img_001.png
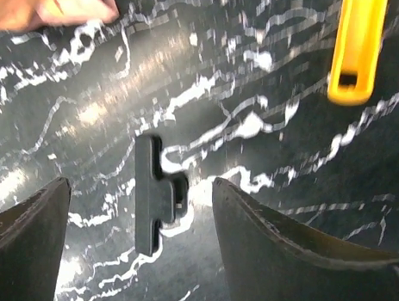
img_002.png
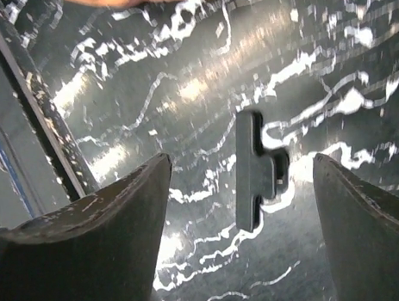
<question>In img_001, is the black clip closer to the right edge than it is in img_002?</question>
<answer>No</answer>
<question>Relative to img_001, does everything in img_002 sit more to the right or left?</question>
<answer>Right</answer>
